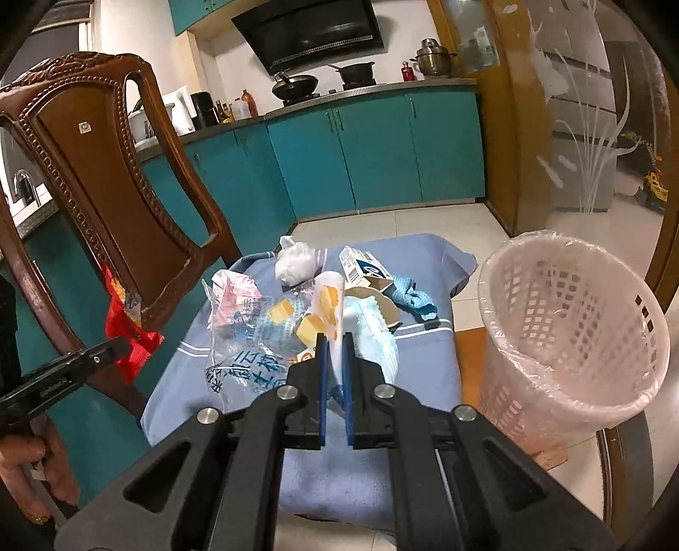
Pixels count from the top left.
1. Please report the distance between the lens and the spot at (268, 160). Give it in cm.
142.2 cm
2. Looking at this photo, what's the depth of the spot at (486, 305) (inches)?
8.9 in
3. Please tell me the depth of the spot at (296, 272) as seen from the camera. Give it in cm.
40.5 cm
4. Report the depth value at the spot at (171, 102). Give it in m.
0.756 m
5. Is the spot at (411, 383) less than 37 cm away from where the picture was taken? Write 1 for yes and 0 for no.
1
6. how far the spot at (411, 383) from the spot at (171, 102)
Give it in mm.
1251 mm
